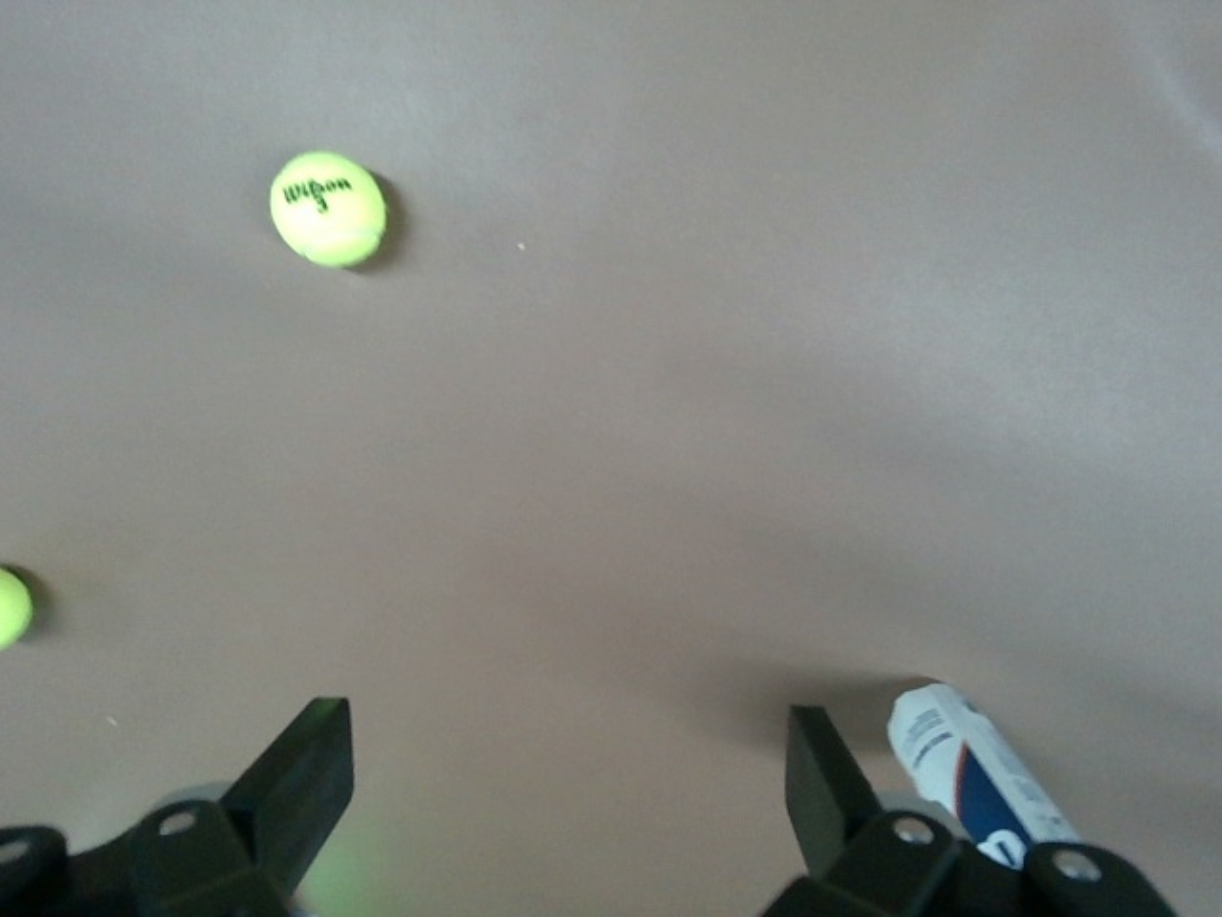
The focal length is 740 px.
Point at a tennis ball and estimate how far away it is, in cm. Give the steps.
Position in the image: (329, 209)
Edge pixels: (327, 151), (327, 264)
Size in pixels = 264 - 151 = 113 px
Actual size ~ 6.8 cm
Distance = focal length * actual size / size in pixels = 740 * 6.8 / 113 = 44.5 cm
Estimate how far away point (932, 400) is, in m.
0.541
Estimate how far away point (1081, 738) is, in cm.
62.2
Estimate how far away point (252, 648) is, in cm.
60.0
